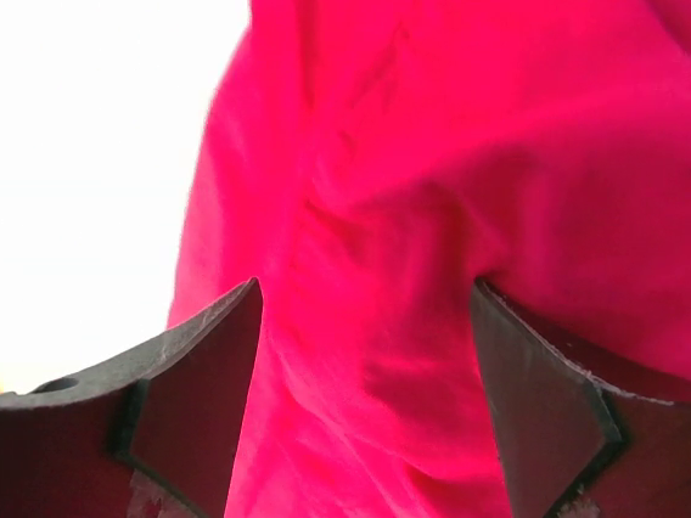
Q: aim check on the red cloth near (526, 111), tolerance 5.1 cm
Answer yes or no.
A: no
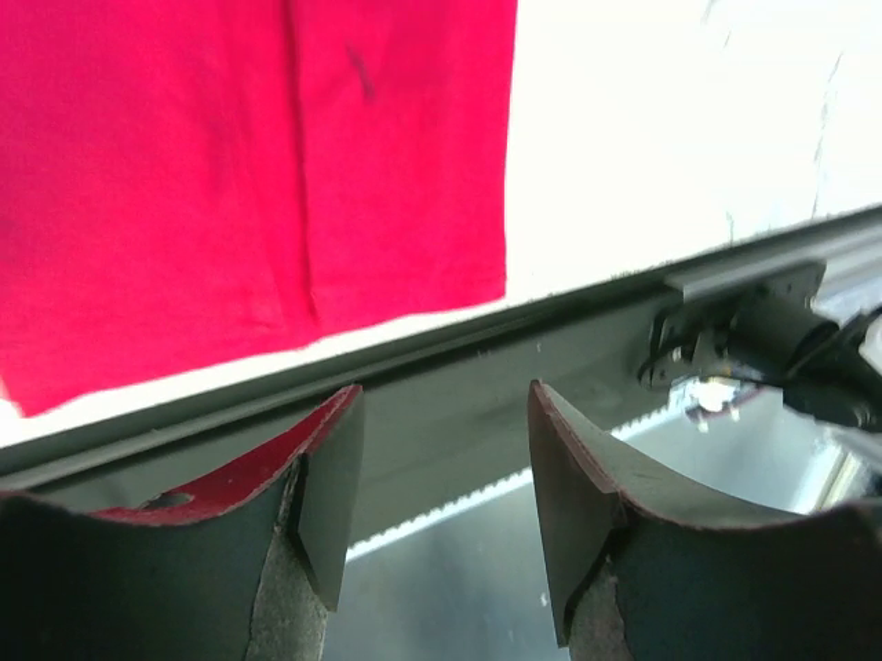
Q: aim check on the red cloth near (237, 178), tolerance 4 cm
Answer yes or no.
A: no
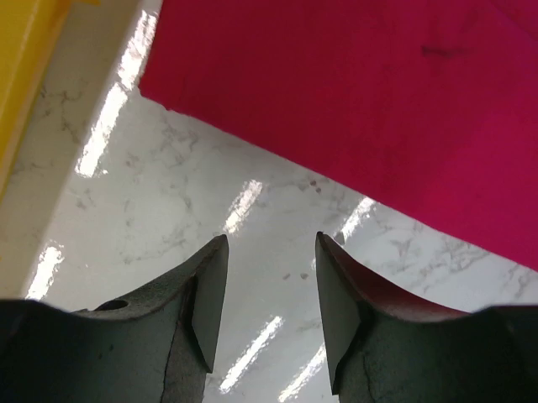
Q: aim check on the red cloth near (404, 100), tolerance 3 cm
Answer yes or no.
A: no
